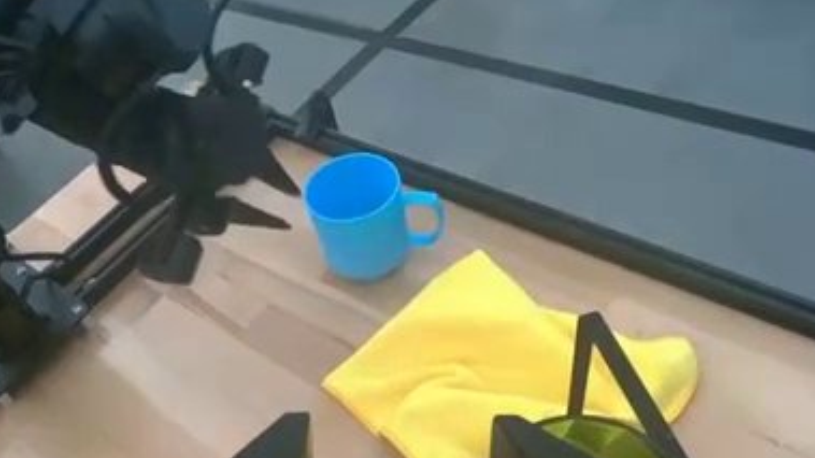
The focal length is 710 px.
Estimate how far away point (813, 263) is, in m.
1.656
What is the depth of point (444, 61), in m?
2.536
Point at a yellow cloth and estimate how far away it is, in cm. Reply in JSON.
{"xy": [465, 362], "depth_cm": 57.3}
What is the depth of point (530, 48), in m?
2.461
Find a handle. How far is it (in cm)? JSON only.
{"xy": [418, 241], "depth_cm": 68.7}
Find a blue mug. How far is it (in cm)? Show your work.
Position in the image: (355, 196)
Edge pixels: (345, 155), (399, 263)
Apparent size = √((399 - 345)² + (263 - 155)²) = 121 px
True size ≈ 11.0 cm
Distance = focal length · true size / apparent size = 710 · 11.0 / 121 = 64.5 cm
